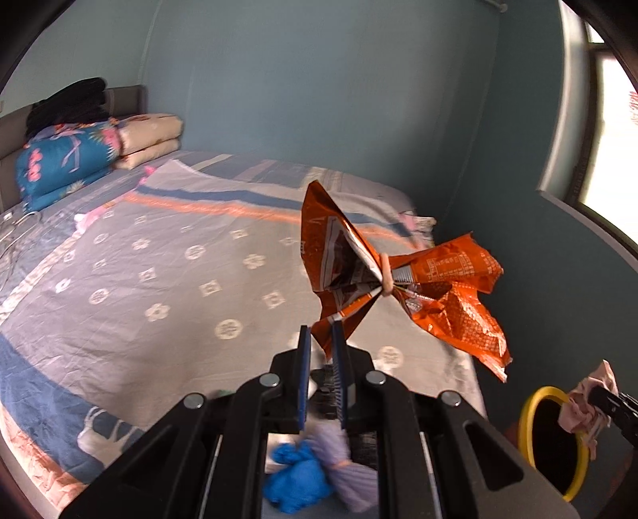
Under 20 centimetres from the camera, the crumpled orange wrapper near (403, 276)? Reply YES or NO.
YES
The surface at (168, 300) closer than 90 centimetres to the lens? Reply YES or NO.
YES
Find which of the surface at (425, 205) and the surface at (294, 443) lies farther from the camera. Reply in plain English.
The surface at (425, 205), I'd say.
